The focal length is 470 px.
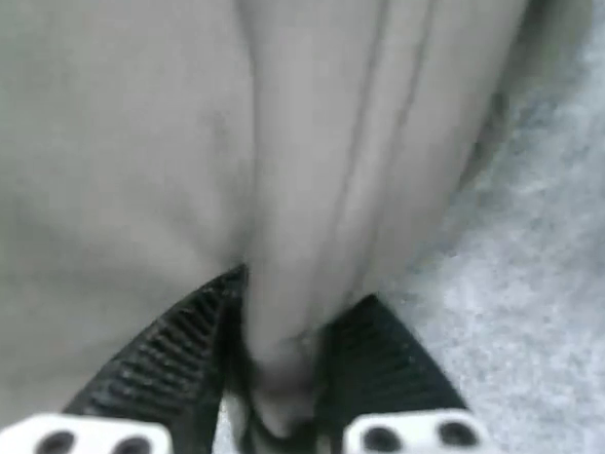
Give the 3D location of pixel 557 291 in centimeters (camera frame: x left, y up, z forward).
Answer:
(-5.9, -1.5, 11.1)

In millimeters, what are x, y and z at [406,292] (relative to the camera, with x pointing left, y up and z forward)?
(-25, -16, 114)

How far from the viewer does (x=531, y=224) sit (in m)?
0.105

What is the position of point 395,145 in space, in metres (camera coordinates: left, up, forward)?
(-0.019, 0.017, 0.096)

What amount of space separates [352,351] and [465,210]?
0.131 ft

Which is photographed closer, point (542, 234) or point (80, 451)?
point (80, 451)

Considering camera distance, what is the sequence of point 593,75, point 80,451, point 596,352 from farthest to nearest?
1. point 596,352
2. point 593,75
3. point 80,451

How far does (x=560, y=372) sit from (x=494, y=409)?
1.9 cm

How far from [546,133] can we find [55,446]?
0.351ft

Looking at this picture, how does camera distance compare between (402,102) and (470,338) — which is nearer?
(402,102)

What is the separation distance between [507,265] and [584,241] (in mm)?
17

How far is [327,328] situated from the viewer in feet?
0.364

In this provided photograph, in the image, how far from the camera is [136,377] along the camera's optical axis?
0.090 metres

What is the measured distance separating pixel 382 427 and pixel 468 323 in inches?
1.90

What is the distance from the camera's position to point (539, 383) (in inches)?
4.83

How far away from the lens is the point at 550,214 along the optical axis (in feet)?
0.339

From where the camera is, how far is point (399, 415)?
8.1 cm

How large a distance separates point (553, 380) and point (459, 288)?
37mm

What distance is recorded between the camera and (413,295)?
4.50 inches

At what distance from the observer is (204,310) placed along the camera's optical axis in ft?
0.360

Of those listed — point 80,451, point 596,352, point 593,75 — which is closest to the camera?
point 80,451

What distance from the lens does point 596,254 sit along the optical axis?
0.107m
